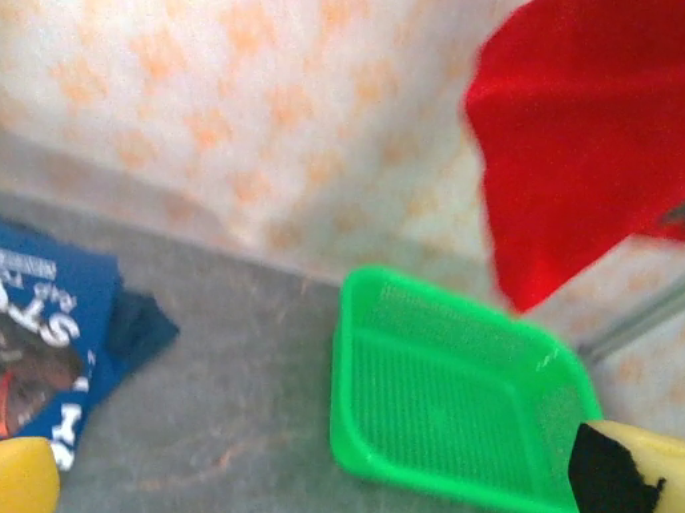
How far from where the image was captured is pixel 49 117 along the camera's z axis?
1.800ft

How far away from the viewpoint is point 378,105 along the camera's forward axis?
58.1 centimetres

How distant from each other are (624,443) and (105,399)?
0.51 m

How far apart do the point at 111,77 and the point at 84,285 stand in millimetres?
216

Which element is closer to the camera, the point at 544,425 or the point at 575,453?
the point at 575,453

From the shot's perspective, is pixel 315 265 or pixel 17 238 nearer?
pixel 17 238

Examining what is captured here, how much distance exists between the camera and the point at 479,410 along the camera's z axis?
0.72 m

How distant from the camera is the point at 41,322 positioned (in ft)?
1.48

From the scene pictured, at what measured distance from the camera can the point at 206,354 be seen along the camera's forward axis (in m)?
0.58

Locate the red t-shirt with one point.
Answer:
[604,110]

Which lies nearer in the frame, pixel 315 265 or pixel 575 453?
pixel 575 453

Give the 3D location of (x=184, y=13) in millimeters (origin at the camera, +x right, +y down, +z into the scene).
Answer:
(-151, -231, 486)

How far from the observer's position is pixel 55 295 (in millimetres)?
470

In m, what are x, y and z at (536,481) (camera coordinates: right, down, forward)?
(0.250, 0.291, 0.691)

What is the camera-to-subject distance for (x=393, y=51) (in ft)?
1.76

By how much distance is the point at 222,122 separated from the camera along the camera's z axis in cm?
57.7

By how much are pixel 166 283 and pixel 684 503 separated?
601mm

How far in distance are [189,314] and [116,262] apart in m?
0.11

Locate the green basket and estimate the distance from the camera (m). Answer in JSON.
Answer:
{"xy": [458, 395], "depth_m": 0.724}
